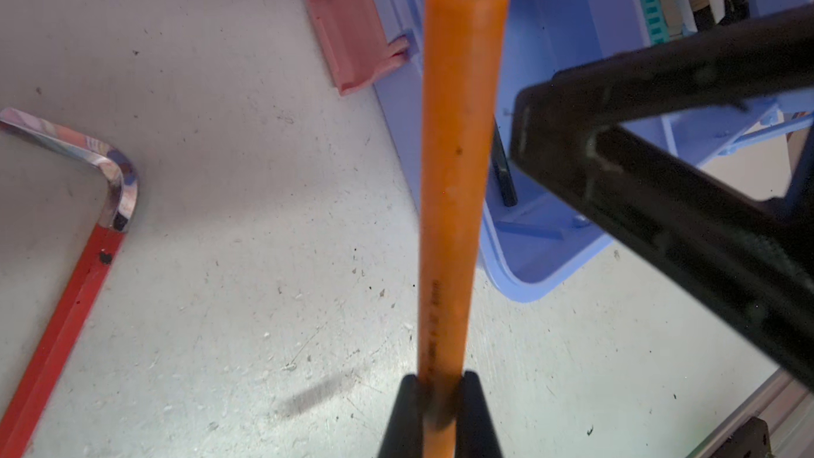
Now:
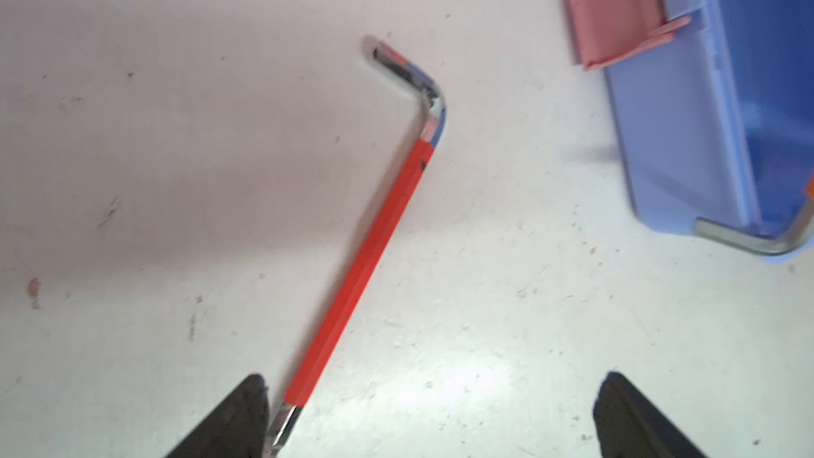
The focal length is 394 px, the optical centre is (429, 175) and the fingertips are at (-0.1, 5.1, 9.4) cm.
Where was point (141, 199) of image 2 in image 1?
out of view
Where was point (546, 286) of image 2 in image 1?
[324, 348]
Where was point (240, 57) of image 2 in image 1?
out of view
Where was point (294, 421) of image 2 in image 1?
out of view
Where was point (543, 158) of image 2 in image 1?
[304, 204]
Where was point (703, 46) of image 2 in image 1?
[418, 72]
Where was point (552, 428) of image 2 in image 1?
out of view
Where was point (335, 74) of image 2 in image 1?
out of view
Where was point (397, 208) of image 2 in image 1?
[68, 321]
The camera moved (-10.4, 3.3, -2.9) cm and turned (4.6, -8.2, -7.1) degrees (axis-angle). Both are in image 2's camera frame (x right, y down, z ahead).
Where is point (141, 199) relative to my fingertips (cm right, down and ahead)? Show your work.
In image 1: out of view, so can't triangulate
Estimated depth ≈ 16.4 cm
Right of the camera = (x - centre x) * depth / focal length = (141 - 429) * 16.4 / 394 = -12.0 cm
Down from the camera = (y - centre y) * depth / focal length = (199 - 175) * 16.4 / 394 = 1.0 cm
From the fingertips = (right, down, depth) - fingertips = (-12.0, 1.0, 16.4) - (-0.1, 5.1, 9.4) = (-11.9, -4.1, 7.0) cm
Would closing now pinch that exact spot? no
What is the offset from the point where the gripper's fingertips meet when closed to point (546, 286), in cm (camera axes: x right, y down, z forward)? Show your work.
In image 1: (324, 348)
Lens distortion: small
Without the rotation = (324, 348) rotated by (-4.6, 8.2, 7.1) degrees = (357, 370)
Parallax in x = 357 - 546 = -189 px
Pixels from centre = 357 - 429 = -72 px
Depth = (focal length * move right - pixels from centre * move ahead) / parallax = (394 * (-10.4) - (-72) * (-2.9)) / (-189) = (-4097.6 - 208.8) / (-189) = -4306.4 / (-189) = 22.8 cm
Right of the camera ≈ 6.8 cm
Down from the camera ≈ 6.0 cm
From the fingertips = (right, down, depth) - fingertips = (6.8, 6.0, 22.8) - (-0.1, 5.1, 9.4) = (6.9, 0.9, 13.4) cm
Would closing now pinch that exact spot? no
